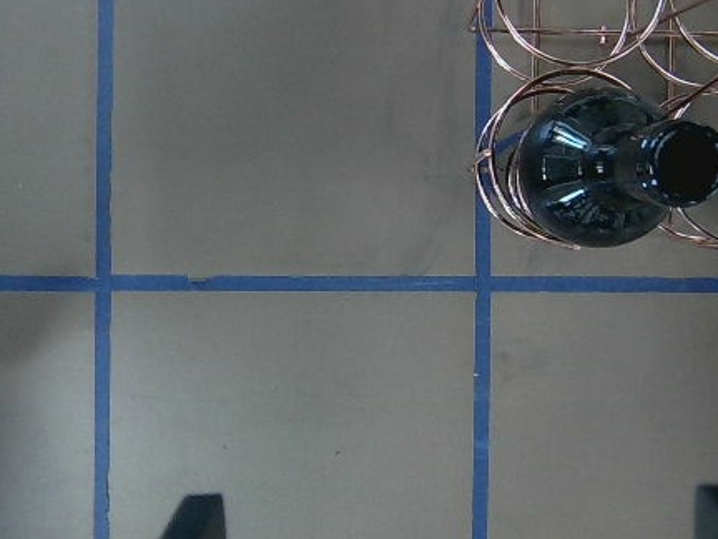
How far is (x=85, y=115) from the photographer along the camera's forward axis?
0.495 meters

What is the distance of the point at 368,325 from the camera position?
1.623ft

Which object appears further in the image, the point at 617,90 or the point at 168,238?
the point at 168,238

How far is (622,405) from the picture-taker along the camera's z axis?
48.9 centimetres

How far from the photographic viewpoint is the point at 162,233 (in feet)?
1.635

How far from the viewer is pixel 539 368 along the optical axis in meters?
0.490

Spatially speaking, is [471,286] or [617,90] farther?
[471,286]

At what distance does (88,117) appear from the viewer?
0.495 meters

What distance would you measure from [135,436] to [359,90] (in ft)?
0.865

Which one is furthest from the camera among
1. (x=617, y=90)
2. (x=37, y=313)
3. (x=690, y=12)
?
(x=37, y=313)

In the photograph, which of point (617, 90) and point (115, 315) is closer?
point (617, 90)

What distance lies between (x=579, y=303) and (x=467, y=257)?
0.253ft

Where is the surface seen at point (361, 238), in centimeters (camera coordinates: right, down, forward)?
(0.2, -2.0, 49.1)

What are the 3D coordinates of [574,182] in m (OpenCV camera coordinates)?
(0.089, -0.036, 0.311)

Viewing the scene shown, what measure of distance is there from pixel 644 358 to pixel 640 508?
0.096 m

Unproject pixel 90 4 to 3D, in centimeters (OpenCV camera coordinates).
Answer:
(-17.1, -16.9, 49.0)

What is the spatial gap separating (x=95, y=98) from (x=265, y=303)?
0.556 feet

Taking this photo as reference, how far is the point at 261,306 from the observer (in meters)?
0.498

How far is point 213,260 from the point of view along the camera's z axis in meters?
0.498

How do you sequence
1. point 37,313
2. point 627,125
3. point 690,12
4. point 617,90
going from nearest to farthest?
point 627,125 → point 617,90 → point 690,12 → point 37,313

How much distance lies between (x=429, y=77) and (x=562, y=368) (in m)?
0.204

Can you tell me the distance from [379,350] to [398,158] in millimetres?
123

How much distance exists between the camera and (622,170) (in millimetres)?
258
